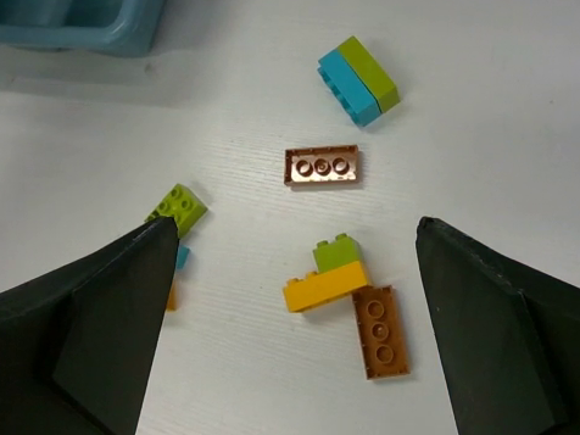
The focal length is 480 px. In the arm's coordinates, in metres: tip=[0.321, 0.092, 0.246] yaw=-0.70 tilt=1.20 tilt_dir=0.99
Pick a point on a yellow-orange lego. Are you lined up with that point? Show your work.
Yellow-orange lego: pixel (316, 290)
Spot straight below the gripper: (387, 284)
Gap right in the picture ≈ -0.051 m
Gap up in the picture ≈ -0.005 m
Picture right, in the arm's axes = (cos(yaw), sin(yaw)) = (cos(-0.70), sin(-0.70)) = (0.765, -0.644)
Picture up, in the arm's axes = (-sin(yaw), cos(yaw)) = (0.644, 0.765)
Move = gap right * picture right + gap up * picture up = -0.051 * (0.765, -0.644) + (-0.005) * (0.644, 0.765) = (-0.042, 0.029) m
Goal = tip + move = (0.321, 0.092) + (-0.042, 0.029) = (0.279, 0.121) m
Length of the move = sqrt((-0.042)^2 + 0.029^2) = 0.051 m
Lined up (within 0.02 m)? 0.051 >= 0.02, so no
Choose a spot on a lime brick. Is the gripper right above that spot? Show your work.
Lime brick: pixel (356, 55)
Spot straight below the gripper: (387, 284)
Gap right in the picture ≈ -0.011 m
Gap up in the picture ≈ 0.185 m
Picture right, in the arm's axes = (cos(yaw), sin(yaw)) = (cos(-0.70), sin(-0.70)) = (0.765, -0.644)
Picture up, in the arm's axes = (-sin(yaw), cos(yaw)) = (0.644, 0.765)
Move = gap right * picture right + gap up * picture up = -0.011 * (0.765, -0.644) + 0.185 * (0.644, 0.765) = (0.111, 0.149) m
Goal = tip + move = (0.321, 0.092) + (0.111, 0.149) = (0.432, 0.241) m
Length of the move = sqrt(0.111^2 + 0.149^2) = 0.186 m
Lined up (within 0.02 m)? 0.186 >= 0.02, so no
